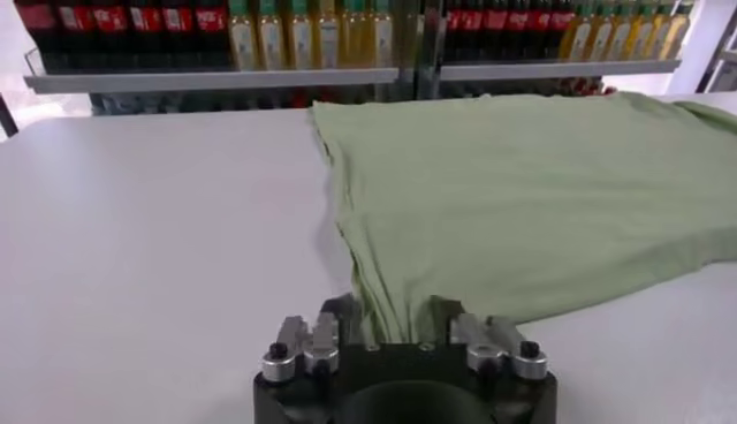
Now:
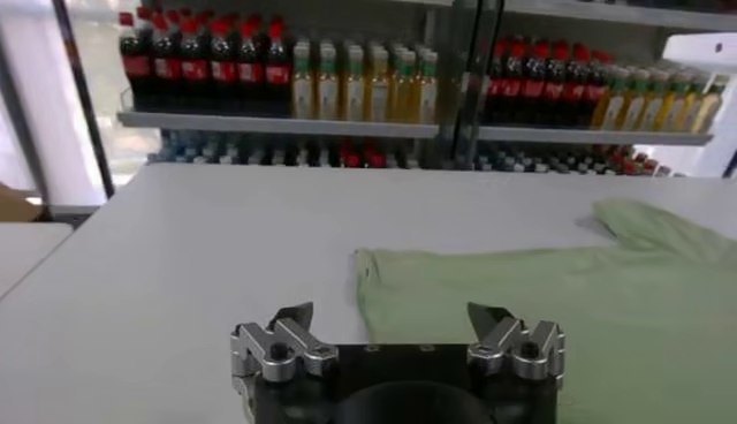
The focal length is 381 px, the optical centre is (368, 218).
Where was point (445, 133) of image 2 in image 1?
[405, 76]
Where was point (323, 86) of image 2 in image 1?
[264, 31]
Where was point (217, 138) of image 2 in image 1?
[156, 103]
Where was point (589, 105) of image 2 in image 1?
[555, 35]
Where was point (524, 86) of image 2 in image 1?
[486, 18]
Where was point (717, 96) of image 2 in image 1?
[685, 17]
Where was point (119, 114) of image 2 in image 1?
[27, 78]
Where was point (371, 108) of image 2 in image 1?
[321, 54]
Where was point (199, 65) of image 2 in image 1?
[115, 13]
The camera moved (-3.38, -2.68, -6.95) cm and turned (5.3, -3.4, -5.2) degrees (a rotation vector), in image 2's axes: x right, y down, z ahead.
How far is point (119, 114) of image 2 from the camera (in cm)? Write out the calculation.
Match in image 1: (27, 78)
Lens distortion: small
Without the rotation = (27, 78) rotated by (-5.3, 3.4, 5.2) degrees = (87, 96)
Shift in x = 87 - 119 = -32 px
Pixels from centre = 87 - 368 = -281 px
Depth = (focal length · move right - pixels from centre · move ahead) / shift = (381 · (-3.38) - (-281) · (-6.95)) / (-32) = (-1287.78 - 1952.95) / (-32) = -3240.73 / (-32) = 101.3 cm
